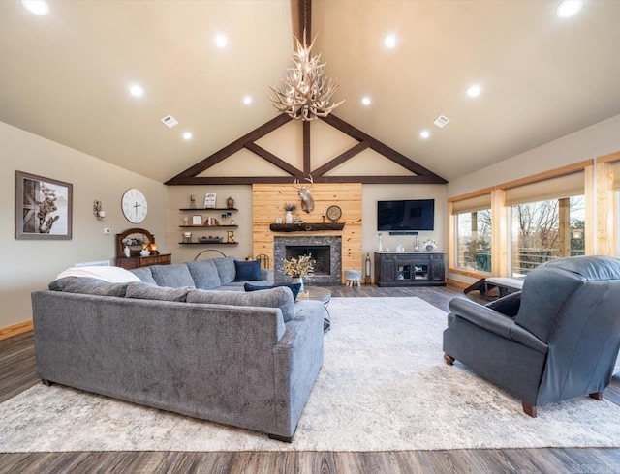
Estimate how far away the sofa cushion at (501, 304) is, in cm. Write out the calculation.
Edge pixels: (484, 306), (521, 293)
Real span ≈ 30.4 cm
Span in the image = √((521 - 484)² + (306 - 293)²) = 39 px
Focal length ≈ 260 px
Distance = focal length × real span / span in the image = 260 × 30.4 / 39 = 202.7 cm
